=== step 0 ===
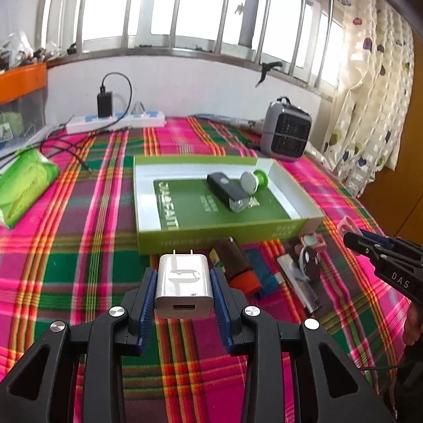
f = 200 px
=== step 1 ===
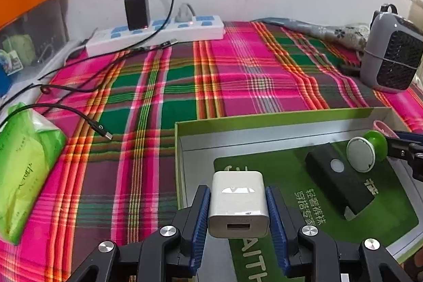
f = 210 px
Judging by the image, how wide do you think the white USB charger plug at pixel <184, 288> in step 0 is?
2.9 cm

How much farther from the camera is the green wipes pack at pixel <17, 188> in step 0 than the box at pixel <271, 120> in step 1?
3.2 cm

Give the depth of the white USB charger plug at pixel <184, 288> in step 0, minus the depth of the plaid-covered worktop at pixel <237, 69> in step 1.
-17.0 cm

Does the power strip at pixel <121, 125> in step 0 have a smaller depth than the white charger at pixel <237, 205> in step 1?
Nope

